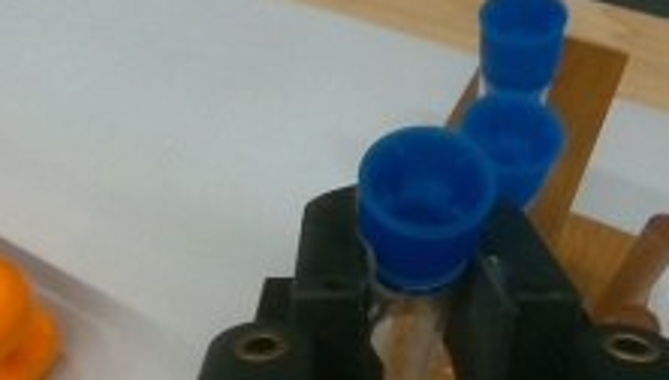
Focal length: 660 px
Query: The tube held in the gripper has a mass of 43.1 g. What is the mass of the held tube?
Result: The held tube has a mass of 43.1 g.
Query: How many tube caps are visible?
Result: Three
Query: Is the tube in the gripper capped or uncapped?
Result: Capped
Query: So which is further, the spot at (170,336) or the blue-capped tube located at (423,203)?
Result: The spot at (170,336)
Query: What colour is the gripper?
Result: Black
